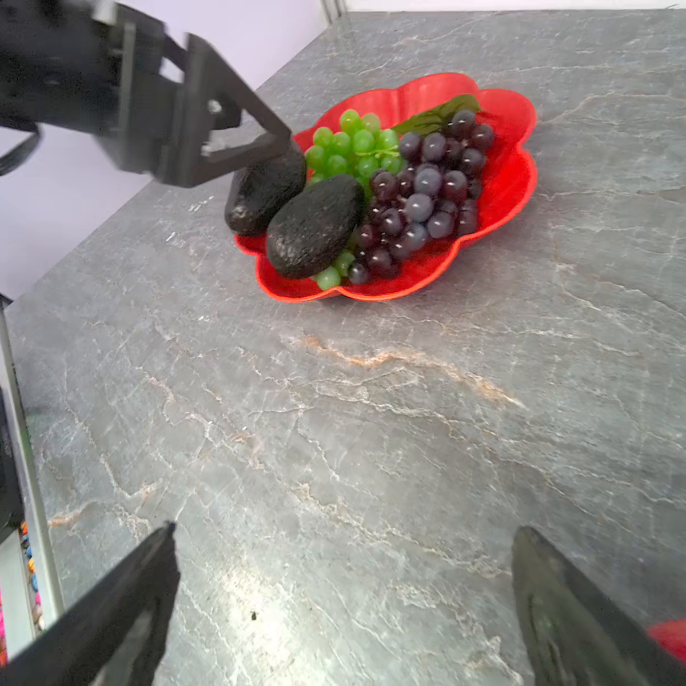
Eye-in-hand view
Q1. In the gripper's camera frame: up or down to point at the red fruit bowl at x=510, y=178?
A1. up

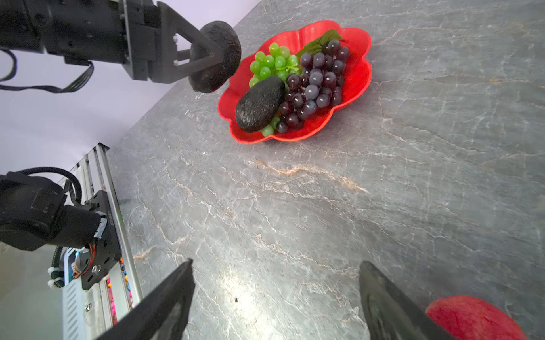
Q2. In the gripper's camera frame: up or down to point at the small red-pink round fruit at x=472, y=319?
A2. down

